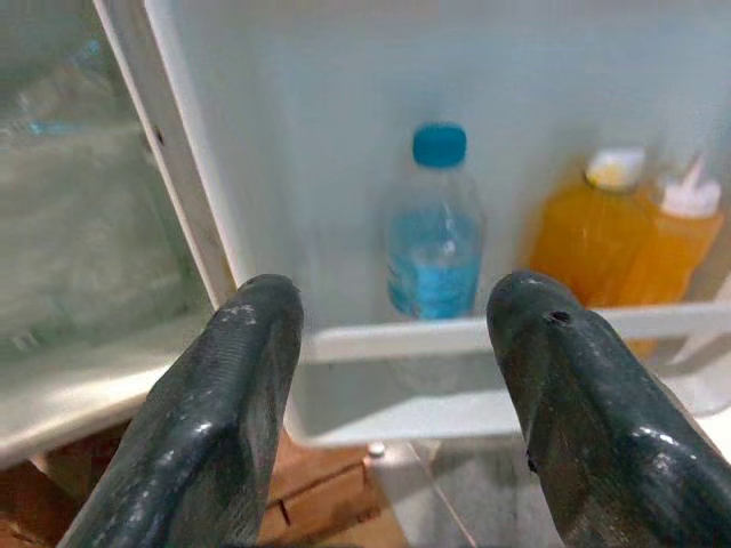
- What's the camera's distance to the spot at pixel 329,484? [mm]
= 522
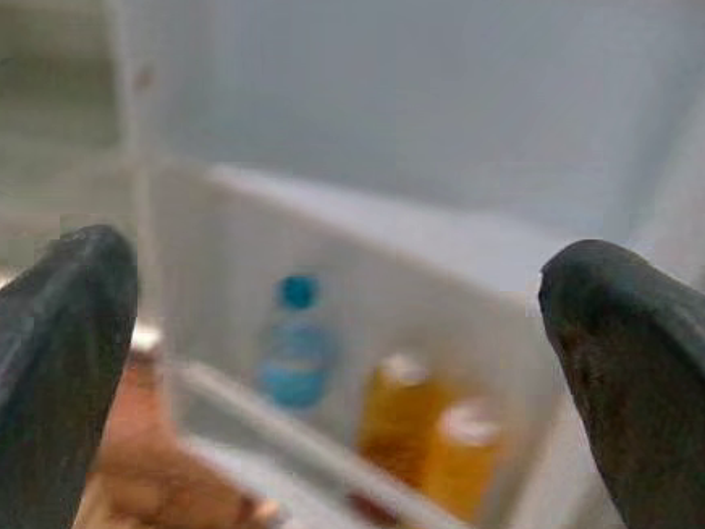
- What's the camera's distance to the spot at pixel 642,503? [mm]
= 82
